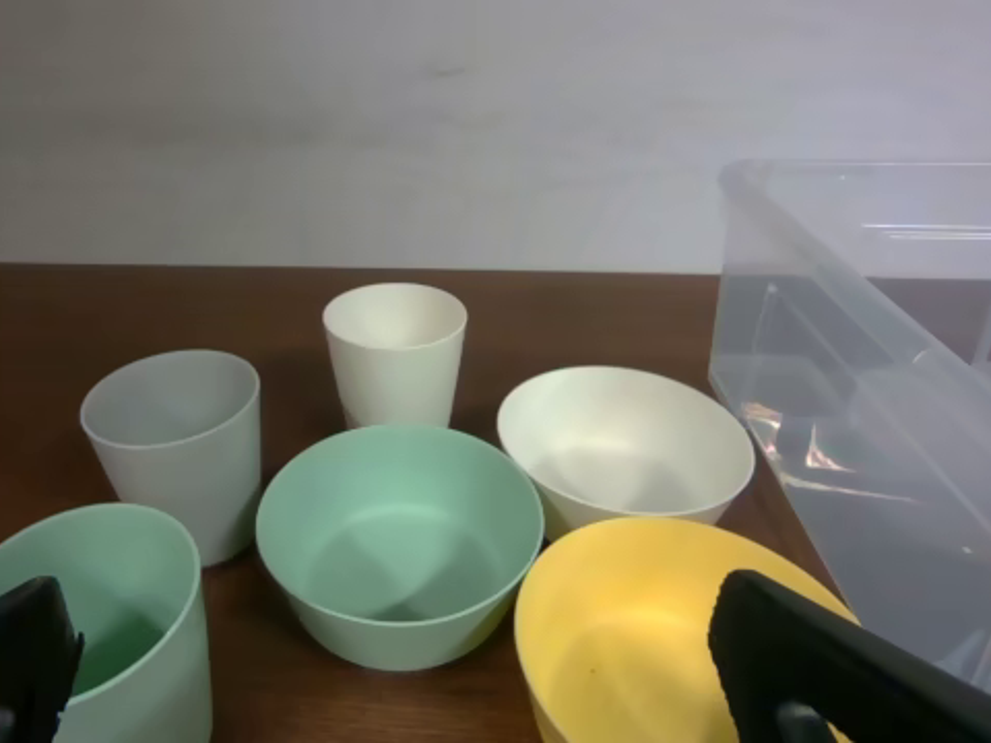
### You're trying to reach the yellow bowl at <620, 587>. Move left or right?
right

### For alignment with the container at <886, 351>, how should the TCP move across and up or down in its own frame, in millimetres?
170 to the right, then 23 down

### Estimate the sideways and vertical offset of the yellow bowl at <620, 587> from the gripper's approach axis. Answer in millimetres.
92 to the right, then 130 down

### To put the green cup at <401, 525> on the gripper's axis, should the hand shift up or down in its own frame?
down

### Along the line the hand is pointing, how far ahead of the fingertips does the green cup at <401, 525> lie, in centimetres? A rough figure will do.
19

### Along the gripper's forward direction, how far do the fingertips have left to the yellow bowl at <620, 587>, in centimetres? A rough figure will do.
14

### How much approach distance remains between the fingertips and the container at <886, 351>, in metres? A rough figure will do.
0.14

